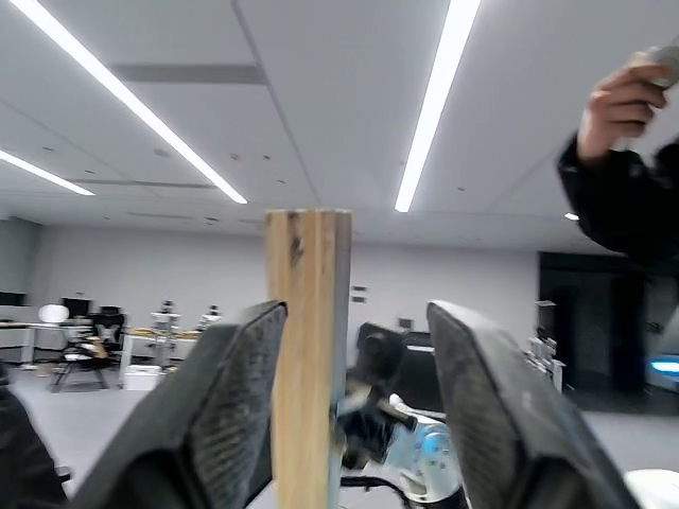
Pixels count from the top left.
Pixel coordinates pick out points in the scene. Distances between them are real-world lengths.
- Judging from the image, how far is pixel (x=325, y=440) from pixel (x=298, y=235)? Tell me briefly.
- Close to 101 millimeters.
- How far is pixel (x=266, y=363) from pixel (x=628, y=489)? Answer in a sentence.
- It's about 71 millimeters.
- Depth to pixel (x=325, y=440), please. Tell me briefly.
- Roughly 158 millimeters from the viewpoint.
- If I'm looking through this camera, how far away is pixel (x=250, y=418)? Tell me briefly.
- Approximately 72 millimeters.
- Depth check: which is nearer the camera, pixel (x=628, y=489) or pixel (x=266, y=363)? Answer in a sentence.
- Pixel (x=628, y=489) is closest.
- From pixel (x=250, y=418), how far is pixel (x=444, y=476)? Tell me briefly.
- roughly 294 millimeters
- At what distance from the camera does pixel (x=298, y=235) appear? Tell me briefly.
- About 131 millimeters.
